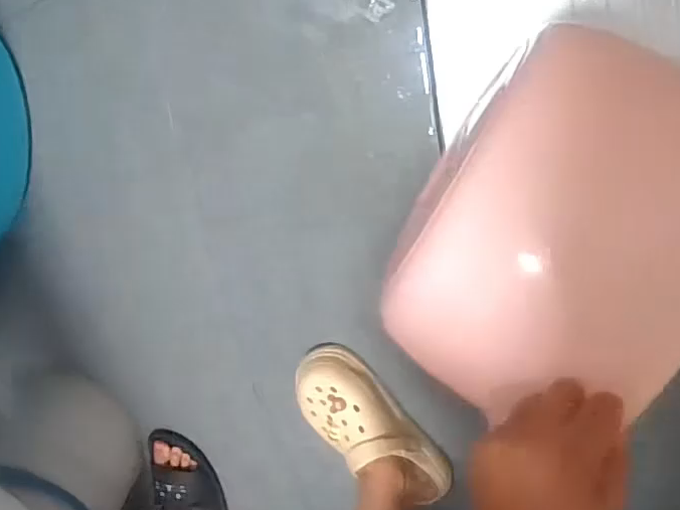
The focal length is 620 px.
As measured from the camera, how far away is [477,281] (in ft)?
1.020

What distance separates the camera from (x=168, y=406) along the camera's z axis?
0.848m

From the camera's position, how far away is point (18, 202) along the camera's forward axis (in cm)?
76.5

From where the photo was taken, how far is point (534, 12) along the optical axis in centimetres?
53.6

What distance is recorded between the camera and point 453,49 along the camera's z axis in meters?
0.573
